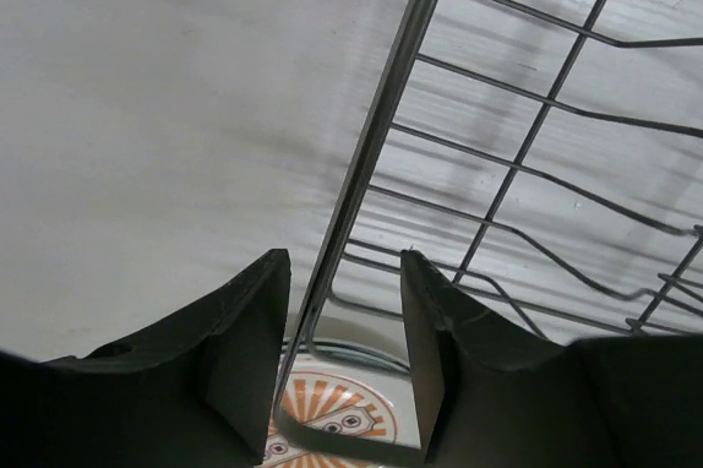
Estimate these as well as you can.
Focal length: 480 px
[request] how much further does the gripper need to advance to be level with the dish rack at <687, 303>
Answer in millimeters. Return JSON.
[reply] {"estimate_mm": 54}
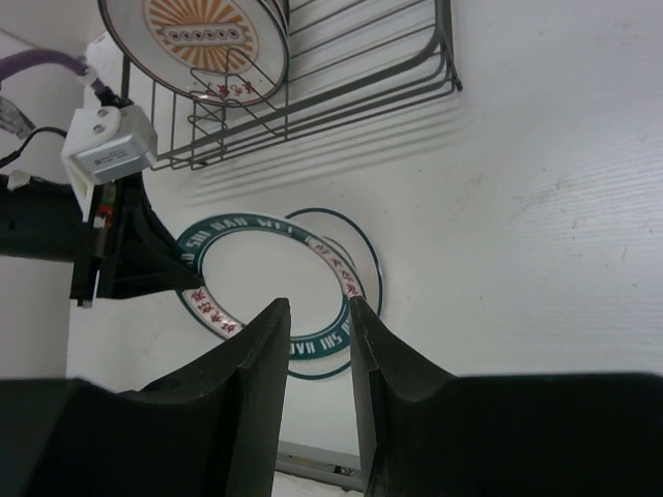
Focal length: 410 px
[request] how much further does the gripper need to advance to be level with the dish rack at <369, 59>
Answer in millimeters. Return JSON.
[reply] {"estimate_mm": 360}
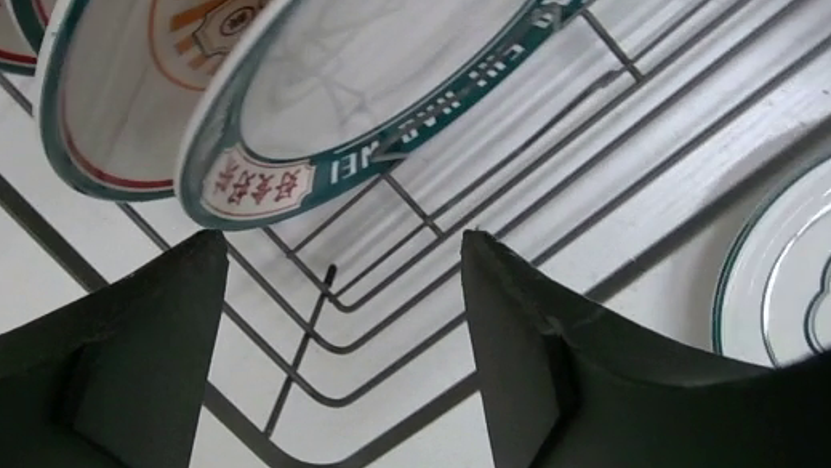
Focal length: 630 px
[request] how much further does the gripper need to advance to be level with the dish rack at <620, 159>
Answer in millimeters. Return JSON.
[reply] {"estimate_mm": 109}
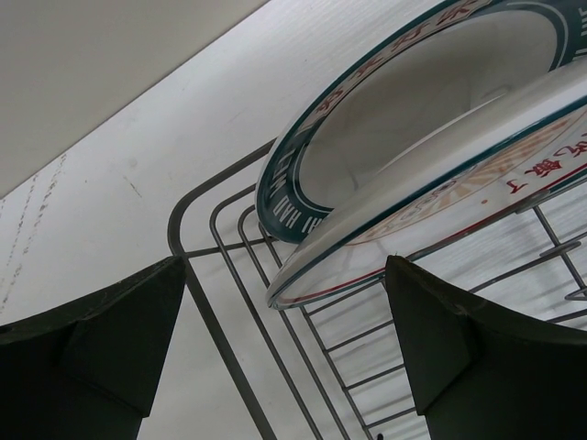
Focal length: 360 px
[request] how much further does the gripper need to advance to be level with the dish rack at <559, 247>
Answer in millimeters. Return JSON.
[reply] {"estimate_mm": 60}
